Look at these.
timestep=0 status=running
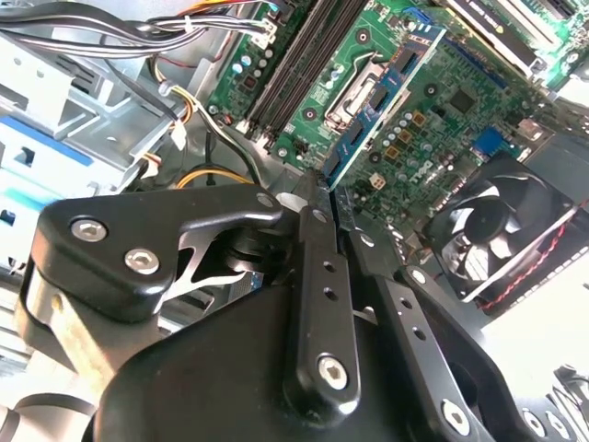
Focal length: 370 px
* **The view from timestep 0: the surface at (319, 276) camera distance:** 0.09 metres
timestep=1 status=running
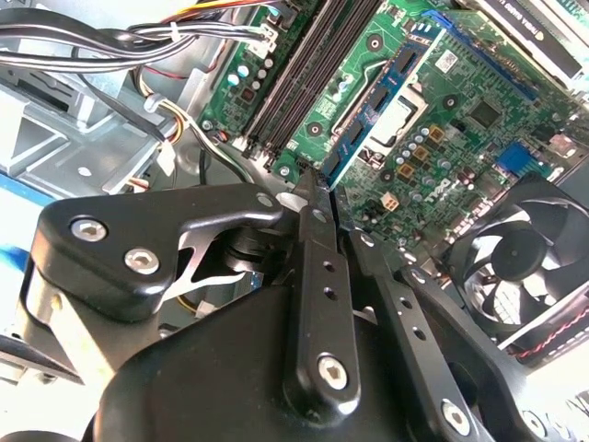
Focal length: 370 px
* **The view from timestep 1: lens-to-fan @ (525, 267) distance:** 0.22 metres
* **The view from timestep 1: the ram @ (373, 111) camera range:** 0.16 metres
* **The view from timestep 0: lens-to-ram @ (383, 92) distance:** 0.15 metres
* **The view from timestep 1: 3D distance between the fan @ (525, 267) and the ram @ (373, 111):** 0.15 metres
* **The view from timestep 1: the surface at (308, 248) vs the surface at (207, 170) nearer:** the surface at (308, 248)
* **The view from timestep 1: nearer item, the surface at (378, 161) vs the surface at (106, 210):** the surface at (106, 210)
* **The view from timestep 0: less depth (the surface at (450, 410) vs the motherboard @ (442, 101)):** the surface at (450, 410)
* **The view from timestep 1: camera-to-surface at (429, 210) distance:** 0.33 metres
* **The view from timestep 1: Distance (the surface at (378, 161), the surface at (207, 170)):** 0.14 metres
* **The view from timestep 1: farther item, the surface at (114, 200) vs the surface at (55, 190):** the surface at (55, 190)
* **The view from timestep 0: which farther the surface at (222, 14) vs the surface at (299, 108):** the surface at (299, 108)
